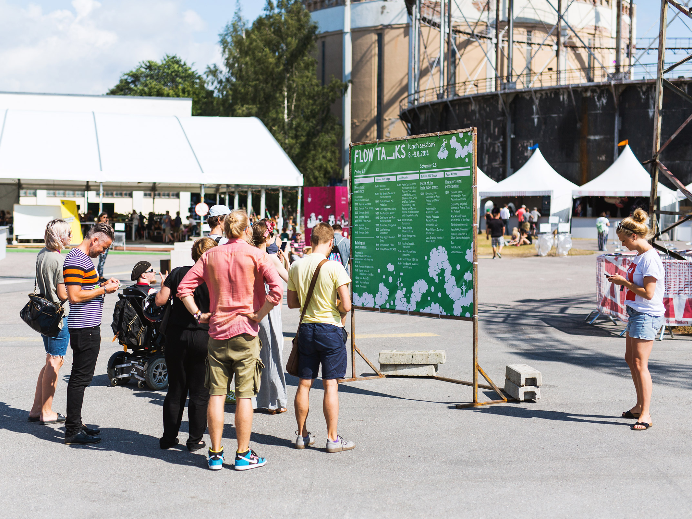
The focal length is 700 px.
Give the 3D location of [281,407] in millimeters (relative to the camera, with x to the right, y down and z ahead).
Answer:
(-618, 1421, 6672)

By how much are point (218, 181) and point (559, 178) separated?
17.3 metres

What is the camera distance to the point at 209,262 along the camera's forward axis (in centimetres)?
502

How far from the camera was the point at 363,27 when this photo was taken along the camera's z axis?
6371 cm

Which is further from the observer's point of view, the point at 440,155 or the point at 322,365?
the point at 440,155

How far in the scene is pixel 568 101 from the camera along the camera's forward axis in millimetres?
41635

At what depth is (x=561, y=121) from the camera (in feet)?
138

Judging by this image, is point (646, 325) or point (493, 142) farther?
point (493, 142)

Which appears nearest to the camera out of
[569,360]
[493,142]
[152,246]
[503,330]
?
[569,360]

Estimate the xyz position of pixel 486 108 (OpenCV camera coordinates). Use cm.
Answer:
(898, -968, 4476)

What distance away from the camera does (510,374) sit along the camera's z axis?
24.2 ft

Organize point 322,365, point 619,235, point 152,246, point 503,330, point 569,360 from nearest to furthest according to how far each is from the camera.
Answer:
point 322,365 → point 619,235 → point 569,360 → point 503,330 → point 152,246

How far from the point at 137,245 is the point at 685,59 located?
1105 inches

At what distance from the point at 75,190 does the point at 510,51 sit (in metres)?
28.6

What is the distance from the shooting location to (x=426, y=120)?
49634 millimetres

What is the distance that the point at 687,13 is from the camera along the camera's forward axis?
12.1 metres

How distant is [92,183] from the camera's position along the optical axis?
3846 centimetres

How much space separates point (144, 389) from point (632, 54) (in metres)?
55.8

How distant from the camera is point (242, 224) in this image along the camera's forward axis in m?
5.09

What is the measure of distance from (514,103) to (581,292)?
95.3 ft

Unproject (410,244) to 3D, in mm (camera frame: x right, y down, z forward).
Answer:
(701, -160, 7536)

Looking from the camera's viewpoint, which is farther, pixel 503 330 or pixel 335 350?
pixel 503 330

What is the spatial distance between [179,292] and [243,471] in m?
1.38
